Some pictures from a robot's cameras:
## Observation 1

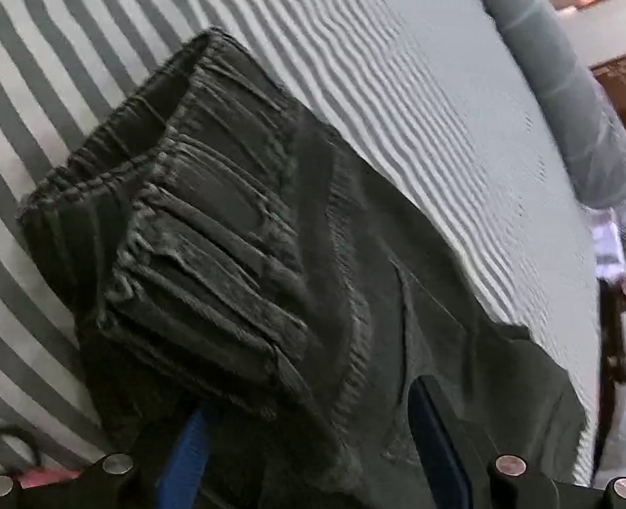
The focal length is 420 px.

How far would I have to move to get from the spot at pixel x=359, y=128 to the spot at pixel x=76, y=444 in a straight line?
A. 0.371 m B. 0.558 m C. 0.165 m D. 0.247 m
D. 0.247 m
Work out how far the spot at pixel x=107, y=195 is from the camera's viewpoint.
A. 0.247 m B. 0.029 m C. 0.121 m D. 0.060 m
C. 0.121 m
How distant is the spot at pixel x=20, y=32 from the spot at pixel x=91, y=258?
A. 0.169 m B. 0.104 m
B. 0.104 m
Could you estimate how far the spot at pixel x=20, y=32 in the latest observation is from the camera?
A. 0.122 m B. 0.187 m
A. 0.122 m
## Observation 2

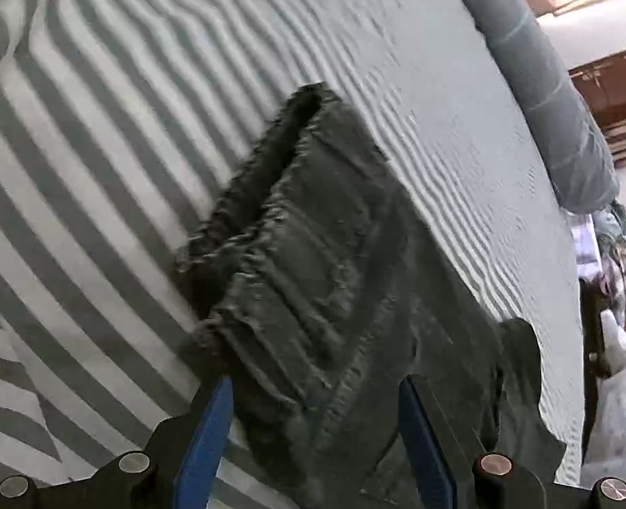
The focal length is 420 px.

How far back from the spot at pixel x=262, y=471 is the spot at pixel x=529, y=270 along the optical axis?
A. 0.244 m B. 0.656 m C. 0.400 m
C. 0.400 m
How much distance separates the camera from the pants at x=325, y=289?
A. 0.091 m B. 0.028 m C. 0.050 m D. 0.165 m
D. 0.165 m
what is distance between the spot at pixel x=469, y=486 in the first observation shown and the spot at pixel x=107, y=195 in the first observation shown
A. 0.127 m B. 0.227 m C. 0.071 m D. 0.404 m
A. 0.127 m
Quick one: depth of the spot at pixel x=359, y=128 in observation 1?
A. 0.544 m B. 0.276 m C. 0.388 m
B. 0.276 m
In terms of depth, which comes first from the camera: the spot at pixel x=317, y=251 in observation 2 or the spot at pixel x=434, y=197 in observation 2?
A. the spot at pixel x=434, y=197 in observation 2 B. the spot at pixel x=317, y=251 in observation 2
B. the spot at pixel x=317, y=251 in observation 2
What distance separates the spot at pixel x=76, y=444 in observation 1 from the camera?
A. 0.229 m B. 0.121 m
B. 0.121 m
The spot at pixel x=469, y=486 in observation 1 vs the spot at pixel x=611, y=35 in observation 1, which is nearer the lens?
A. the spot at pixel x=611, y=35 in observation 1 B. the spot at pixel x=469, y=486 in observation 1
B. the spot at pixel x=469, y=486 in observation 1
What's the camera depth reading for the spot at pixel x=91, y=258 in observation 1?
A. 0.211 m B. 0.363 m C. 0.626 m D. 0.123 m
D. 0.123 m
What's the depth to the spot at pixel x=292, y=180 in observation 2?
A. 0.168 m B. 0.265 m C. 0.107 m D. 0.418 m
A. 0.168 m
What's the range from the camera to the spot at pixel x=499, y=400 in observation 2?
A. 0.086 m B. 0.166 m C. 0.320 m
C. 0.320 m
